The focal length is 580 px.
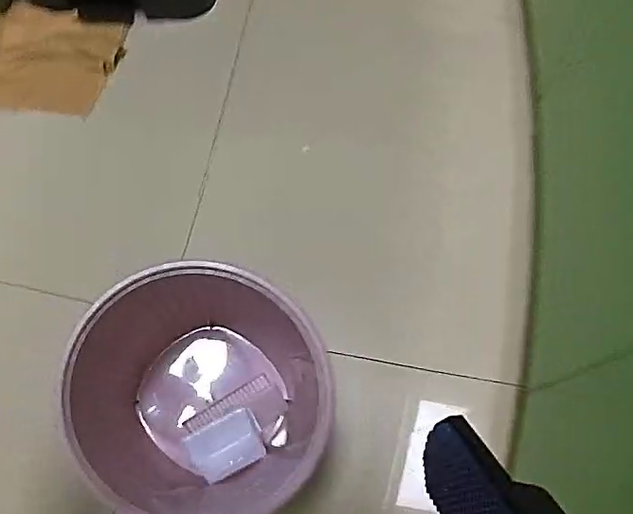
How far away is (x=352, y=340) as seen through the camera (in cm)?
72.4

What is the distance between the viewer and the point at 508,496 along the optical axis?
0.292 ft

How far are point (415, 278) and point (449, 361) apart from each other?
11.4cm

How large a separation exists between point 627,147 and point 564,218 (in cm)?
18.0

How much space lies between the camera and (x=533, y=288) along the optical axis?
29.43 inches

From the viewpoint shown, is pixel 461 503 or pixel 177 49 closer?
pixel 461 503

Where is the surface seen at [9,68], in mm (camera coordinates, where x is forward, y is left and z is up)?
(873, 519, 336)

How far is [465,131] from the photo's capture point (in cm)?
82.2

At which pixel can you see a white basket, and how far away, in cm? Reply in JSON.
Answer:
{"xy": [225, 444], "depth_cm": 55.8}

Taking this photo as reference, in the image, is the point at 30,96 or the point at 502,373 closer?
the point at 502,373

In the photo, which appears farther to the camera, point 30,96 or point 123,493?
point 30,96

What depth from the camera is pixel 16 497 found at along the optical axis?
25.44 inches

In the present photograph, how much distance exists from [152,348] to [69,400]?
6.10 inches

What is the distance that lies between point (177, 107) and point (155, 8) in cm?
20.5

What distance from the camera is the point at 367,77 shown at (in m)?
0.86

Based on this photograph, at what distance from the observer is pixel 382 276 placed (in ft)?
2.46

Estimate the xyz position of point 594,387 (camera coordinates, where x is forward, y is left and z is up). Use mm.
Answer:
(463, -250, -110)

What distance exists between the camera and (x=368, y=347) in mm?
720
